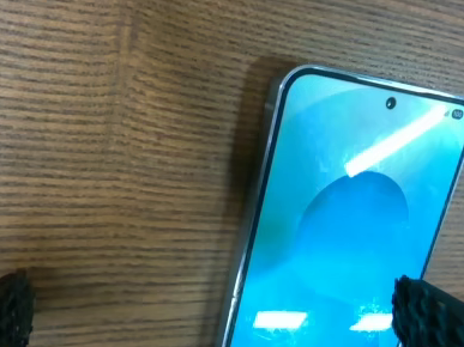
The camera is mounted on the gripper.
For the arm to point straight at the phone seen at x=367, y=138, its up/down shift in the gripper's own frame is 0.03m up.
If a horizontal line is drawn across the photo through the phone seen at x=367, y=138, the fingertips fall below it.
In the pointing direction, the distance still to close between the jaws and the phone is 0.03m.
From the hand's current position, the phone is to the right.
